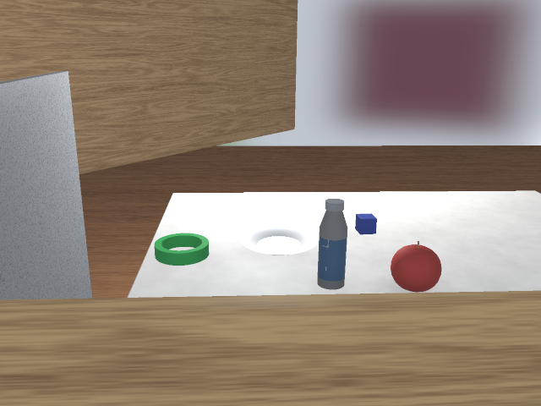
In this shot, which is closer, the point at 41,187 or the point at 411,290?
the point at 411,290

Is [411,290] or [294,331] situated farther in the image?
[411,290]

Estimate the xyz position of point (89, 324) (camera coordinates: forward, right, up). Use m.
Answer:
(0.367, -0.129, -0.086)

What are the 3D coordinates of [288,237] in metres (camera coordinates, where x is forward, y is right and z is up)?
(1.054, 0.037, -0.070)

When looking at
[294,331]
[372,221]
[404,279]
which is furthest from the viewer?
[372,221]

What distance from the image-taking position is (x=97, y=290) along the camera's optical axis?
2.296 meters

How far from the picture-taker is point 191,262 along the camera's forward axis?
0.932 meters

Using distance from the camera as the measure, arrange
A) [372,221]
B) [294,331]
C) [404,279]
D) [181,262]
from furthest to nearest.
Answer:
[372,221] → [181,262] → [404,279] → [294,331]

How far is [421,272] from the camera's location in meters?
0.799

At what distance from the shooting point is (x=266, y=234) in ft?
3.469

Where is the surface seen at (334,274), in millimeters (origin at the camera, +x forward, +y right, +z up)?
(835, 103, -116)

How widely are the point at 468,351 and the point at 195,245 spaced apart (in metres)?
0.680

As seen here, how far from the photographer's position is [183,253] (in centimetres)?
92.1

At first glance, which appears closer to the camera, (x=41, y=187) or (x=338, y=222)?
(x=338, y=222)

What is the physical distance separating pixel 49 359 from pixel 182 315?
103mm

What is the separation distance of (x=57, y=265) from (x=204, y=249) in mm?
440

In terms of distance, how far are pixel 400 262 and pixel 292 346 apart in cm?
47.4

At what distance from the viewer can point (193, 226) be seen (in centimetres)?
112.2

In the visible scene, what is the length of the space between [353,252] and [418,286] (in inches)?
7.92

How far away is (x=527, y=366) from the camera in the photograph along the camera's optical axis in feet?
1.308

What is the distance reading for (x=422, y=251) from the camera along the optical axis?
2.673ft

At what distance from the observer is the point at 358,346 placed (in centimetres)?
38.5

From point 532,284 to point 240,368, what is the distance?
0.670 metres
